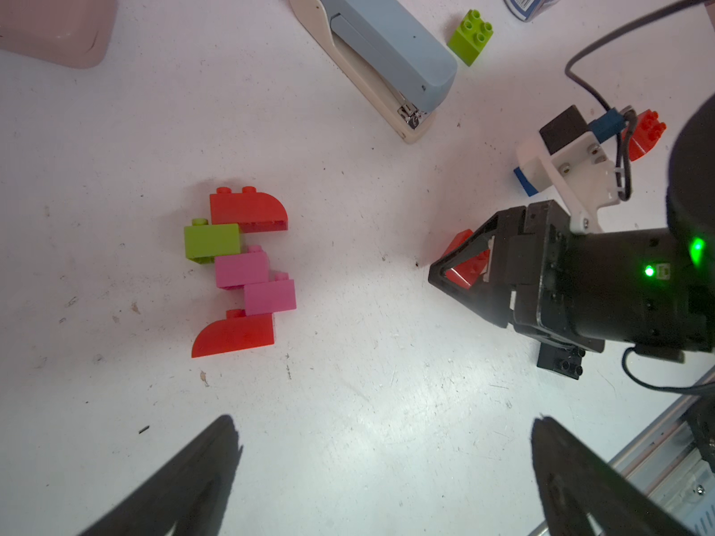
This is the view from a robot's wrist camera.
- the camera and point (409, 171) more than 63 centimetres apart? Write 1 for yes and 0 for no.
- 0
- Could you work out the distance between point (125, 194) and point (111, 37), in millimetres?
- 110 millimetres
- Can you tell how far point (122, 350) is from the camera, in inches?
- 8 inches
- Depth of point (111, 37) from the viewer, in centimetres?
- 23 centimetres
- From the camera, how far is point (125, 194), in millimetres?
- 220 millimetres
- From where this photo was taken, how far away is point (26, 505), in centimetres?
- 19 centimetres
